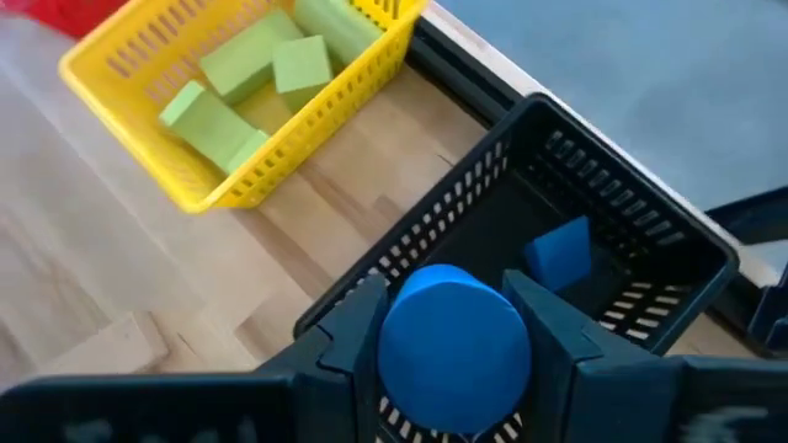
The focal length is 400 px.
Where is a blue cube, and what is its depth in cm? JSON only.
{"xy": [560, 256], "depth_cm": 19.9}
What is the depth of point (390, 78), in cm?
24.3
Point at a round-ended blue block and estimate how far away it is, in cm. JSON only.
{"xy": [453, 347], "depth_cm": 7.6}
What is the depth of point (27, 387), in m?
0.035
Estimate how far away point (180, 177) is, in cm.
18.9
